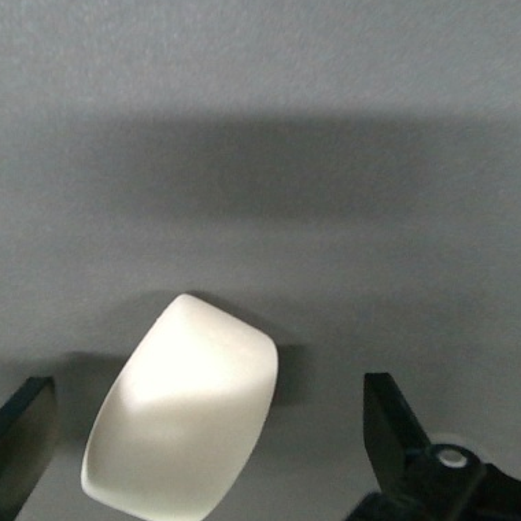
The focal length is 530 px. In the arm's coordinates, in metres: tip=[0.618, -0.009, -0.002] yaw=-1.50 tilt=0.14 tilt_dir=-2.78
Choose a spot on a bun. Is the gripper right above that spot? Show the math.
Bun: at (183, 416)
Spot straight below the gripper: (212, 409)
Offset right in the image ≈ -0.007 m
Offset up in the image ≈ 0.015 m
Image right, in the arm's axes = (cos(yaw), sin(yaw)) = (cos(-1.50), sin(-1.50)) = (0.071, -0.997)
Image up, in the arm's axes = (-sin(yaw), cos(yaw)) = (0.997, 0.071)
Move = offset right × image right + offset up × image up = -0.007 × (0.071, -0.997) + 0.015 × (0.997, 0.071) = (0.014, 0.008) m
Goal = tip + move = (0.618, -0.009) + (0.014, 0.008) = (0.632, -0.001) m
Length of the move = √(0.014² + 0.008²) = 0.016 m
Lined up (within 0.02 m)? 0.016 < 0.02, so yes
